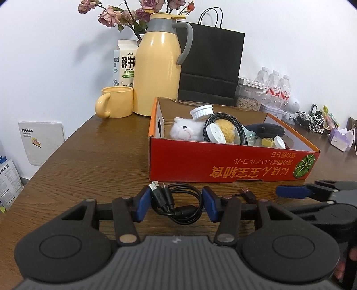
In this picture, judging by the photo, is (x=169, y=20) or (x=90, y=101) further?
(x=90, y=101)

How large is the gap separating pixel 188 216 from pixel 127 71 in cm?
49.1

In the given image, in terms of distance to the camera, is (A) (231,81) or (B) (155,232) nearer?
(B) (155,232)

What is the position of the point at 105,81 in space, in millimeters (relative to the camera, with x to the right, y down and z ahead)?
(-322, -300, 652)

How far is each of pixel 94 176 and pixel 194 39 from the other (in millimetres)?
537

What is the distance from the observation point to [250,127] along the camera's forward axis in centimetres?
32.2

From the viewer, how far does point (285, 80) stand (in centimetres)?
61.8

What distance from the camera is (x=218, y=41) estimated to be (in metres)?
0.490

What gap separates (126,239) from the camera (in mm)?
58

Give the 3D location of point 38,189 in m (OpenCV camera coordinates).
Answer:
(-0.207, 0.061, 0.179)

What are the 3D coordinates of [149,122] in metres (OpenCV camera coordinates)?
(-0.074, -0.071, 0.434)

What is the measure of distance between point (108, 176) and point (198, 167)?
0.134 metres

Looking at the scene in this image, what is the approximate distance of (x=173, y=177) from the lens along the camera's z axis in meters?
0.233

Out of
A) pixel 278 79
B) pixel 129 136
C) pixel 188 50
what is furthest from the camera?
pixel 278 79

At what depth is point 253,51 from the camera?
0.590m

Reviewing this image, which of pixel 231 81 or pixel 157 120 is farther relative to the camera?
pixel 231 81

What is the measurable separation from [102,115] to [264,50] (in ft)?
2.345

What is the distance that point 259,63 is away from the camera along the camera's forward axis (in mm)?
616

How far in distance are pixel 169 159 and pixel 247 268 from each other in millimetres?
179

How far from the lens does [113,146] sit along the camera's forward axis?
309mm

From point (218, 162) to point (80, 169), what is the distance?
8.46 inches

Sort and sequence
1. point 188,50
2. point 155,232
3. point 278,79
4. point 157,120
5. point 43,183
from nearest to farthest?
point 155,232
point 43,183
point 157,120
point 188,50
point 278,79

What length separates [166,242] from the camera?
5.7 centimetres
